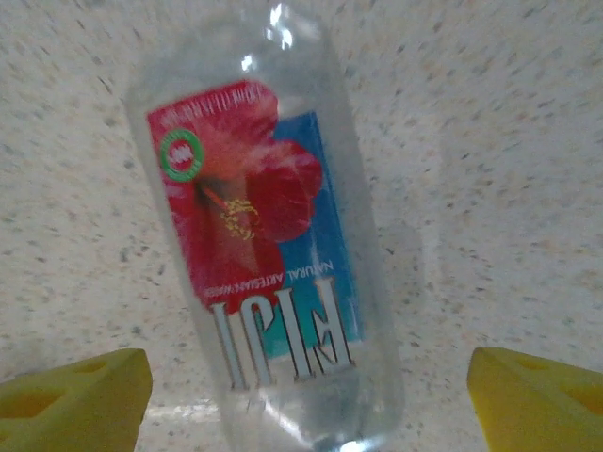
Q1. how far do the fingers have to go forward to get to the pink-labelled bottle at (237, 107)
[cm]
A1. 2.2 centimeters from the fingertips.

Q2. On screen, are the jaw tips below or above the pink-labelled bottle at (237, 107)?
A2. In the photo, the jaw tips are below the pink-labelled bottle at (237, 107).

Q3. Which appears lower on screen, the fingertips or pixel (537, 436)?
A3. In the picture, pixel (537, 436) appears lower than the fingertips.

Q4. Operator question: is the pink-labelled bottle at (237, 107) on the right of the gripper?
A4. no

